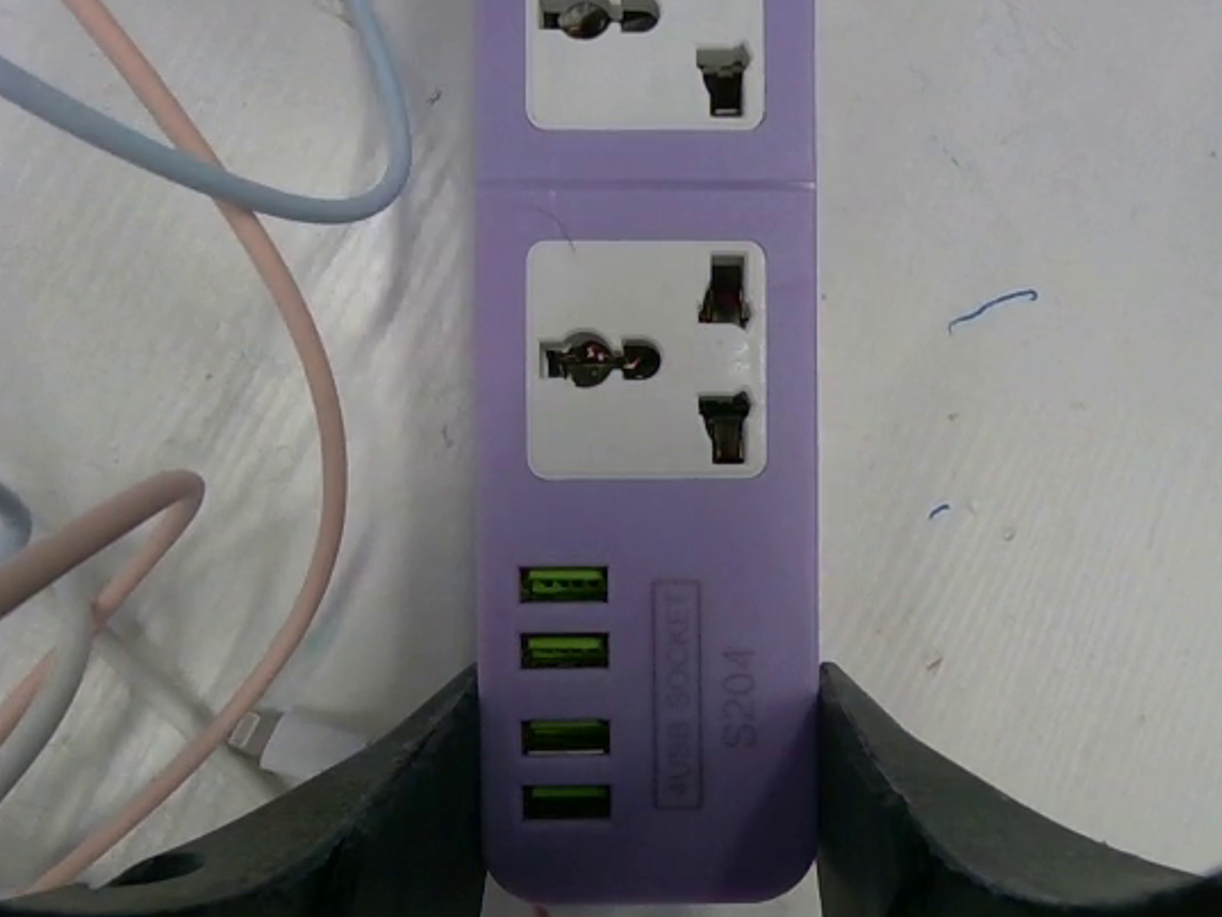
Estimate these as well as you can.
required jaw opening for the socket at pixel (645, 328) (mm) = 34
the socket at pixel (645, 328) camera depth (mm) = 125
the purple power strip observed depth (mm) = 126
